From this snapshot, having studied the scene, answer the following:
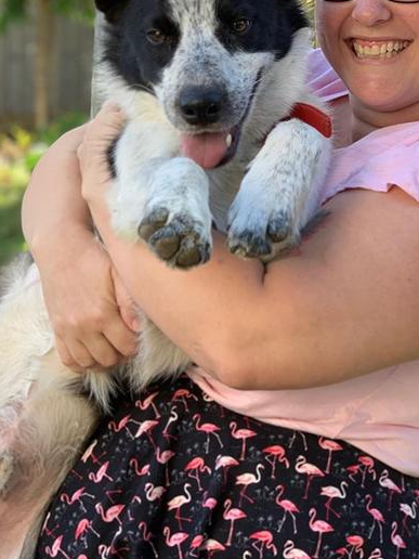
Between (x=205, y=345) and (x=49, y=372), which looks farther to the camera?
(x=49, y=372)

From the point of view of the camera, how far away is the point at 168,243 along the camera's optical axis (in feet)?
5.71

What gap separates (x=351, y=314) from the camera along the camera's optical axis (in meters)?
1.73

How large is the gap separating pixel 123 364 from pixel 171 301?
0.39m

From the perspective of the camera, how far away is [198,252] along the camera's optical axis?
1.75m

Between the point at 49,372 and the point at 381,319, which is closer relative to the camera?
the point at 381,319

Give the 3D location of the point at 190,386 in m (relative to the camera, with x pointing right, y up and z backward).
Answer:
(-0.03, -0.19, -2.02)

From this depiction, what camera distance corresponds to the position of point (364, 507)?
6.11 feet

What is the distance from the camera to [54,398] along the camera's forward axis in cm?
238

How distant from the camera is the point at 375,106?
2.12 meters

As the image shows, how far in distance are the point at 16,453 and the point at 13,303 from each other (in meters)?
0.35

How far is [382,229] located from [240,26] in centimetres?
70

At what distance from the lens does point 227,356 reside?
1744 millimetres

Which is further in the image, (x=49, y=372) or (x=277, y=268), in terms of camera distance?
(x=49, y=372)

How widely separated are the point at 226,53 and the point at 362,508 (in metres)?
0.92

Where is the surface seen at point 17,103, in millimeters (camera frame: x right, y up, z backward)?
(-2422, 2223, -14556)

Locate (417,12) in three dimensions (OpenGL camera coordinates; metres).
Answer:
(0.37, 0.47, -2.01)

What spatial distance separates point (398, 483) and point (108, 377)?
23.8 inches

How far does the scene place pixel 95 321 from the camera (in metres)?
2.05

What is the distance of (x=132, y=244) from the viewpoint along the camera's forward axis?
187 cm

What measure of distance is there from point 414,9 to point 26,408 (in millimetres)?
1113
